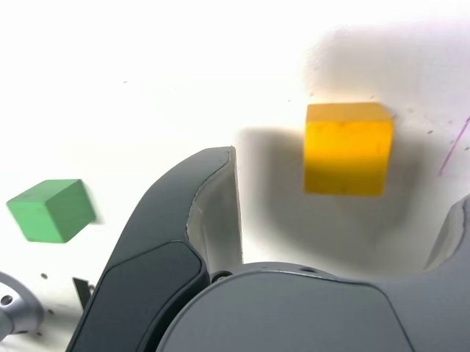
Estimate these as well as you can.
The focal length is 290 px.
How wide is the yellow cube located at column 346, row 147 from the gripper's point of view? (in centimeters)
4.0 cm.
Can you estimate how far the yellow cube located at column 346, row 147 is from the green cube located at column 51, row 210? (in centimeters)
21.4 cm.
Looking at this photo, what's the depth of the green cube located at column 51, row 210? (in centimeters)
21.9 cm.
